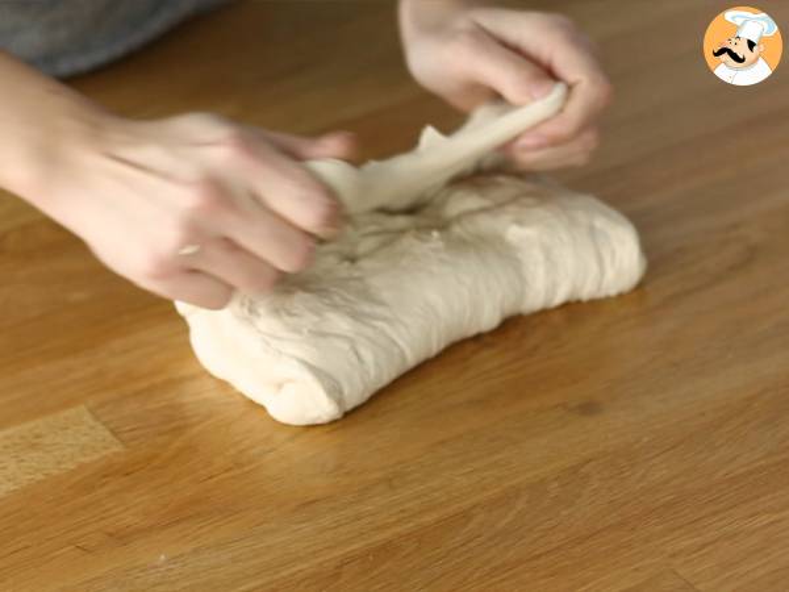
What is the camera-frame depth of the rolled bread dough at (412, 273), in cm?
120.0
